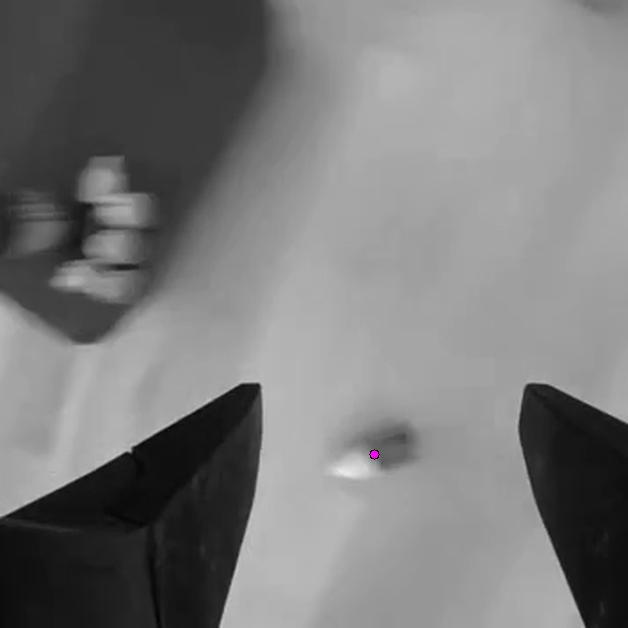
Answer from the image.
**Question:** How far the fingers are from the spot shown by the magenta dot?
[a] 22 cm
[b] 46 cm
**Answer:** a

